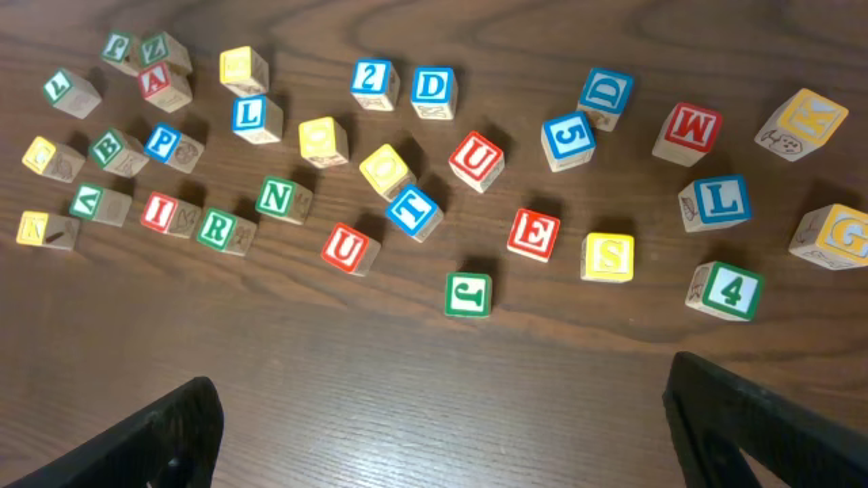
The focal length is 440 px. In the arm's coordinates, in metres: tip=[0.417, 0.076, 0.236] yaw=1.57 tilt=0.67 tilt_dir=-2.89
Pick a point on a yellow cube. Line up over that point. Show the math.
Yellow cube: at (606, 248)
Spot straight below the gripper: (494, 356)
Error right in the picture ~ 0.079 m
Error up in the picture ~ 0.072 m
Picture right, in the arm's axes = (cos(yaw), sin(yaw)) = (cos(1.57), sin(1.57)) = (0.001, 1.000)
Picture up, in the arm's axes = (-sin(yaw), cos(yaw)) = (-1.000, 0.001)
Move = error right * picture right + error up * picture up = 0.079 * (0.001, 1.000) + 0.072 * (-1.000, 0.001) = (-0.072, 0.079) m
Target = tip + move = (0.417, 0.076) + (-0.072, 0.079) = (0.345, 0.155) m
Length of the move = sqrt((-0.072)**2 + 0.079**2) = 0.107 m
Lined up already (within 0.02 m)? 0.107 >= 0.02, so no
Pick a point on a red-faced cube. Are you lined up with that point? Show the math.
Red-faced cube: at (535, 225)
Spot straight below the gripper: (494, 356)
Error right in the picture ~ 0.032 m
Error up in the picture ~ 0.090 m
Picture right, in the arm's axes = (cos(yaw), sin(yaw)) = (cos(1.57), sin(1.57)) = (0.001, 1.000)
Picture up, in the arm's axes = (-sin(yaw), cos(yaw)) = (-1.000, 0.001)
Move = error right * picture right + error up * picture up = 0.032 * (0.001, 1.000) + 0.090 * (-1.000, 0.001) = (-0.090, 0.032) m
Target = tip + move = (0.417, 0.076) + (-0.090, 0.032) = (0.327, 0.108) m
Length of the move = sqrt((-0.090)**2 + 0.032**2) = 0.096 m
Lined up (within 0.02 m)? 0.096 >= 0.02, so no
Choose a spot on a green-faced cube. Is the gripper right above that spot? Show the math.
Green-faced cube: at (468, 285)
Spot straight below the gripper: (494, 356)
Error right in the picture ~ -0.015 m
Error up in the picture ~ 0.050 m
Picture right, in the arm's axes = (cos(yaw), sin(yaw)) = (cos(1.57), sin(1.57)) = (0.001, 1.000)
Picture up, in the arm's axes = (-sin(yaw), cos(yaw)) = (-1.000, 0.001)
Move = error right * picture right + error up * picture up = -0.015 * (0.001, 1.000) + 0.050 * (-1.000, 0.001) = (-0.050, -0.015) m
Target = tip + move = (0.417, 0.076) + (-0.050, -0.015) = (0.367, 0.061) m
Length of the move = sqrt((-0.050)**2 + (-0.015)**2) = 0.052 m
Lined up (within 0.02 m)? 0.052 >= 0.02, so no
